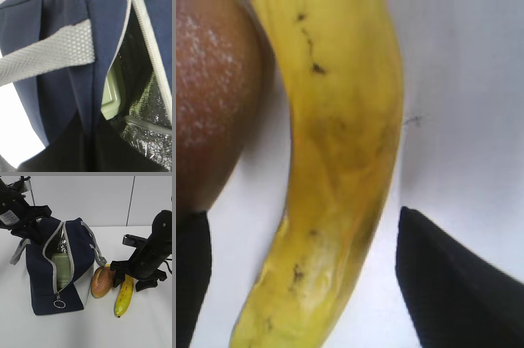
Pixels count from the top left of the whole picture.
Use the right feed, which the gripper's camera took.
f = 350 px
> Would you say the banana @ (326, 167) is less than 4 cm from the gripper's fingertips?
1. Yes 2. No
1. Yes
